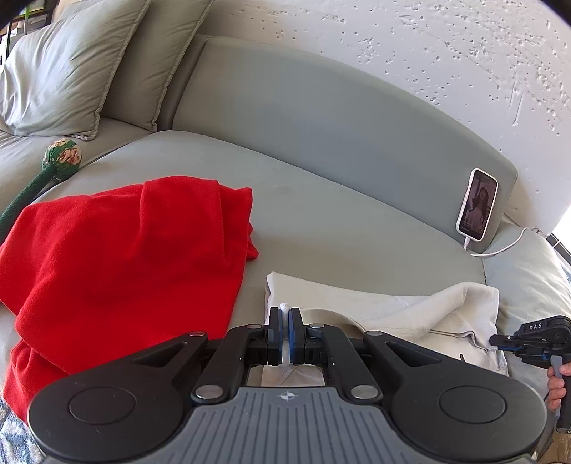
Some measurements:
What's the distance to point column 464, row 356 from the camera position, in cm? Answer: Its depth is about 28.3 centimetres.
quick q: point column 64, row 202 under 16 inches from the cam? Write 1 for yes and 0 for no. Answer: 1
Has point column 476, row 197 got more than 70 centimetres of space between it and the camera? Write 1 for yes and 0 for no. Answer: 0
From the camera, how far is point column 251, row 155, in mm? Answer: 517 millimetres from the camera.
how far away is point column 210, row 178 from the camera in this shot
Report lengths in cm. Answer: Point column 210, row 178 sits about 41.4 centimetres away.
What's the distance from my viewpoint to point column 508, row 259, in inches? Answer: About 18.0 inches.
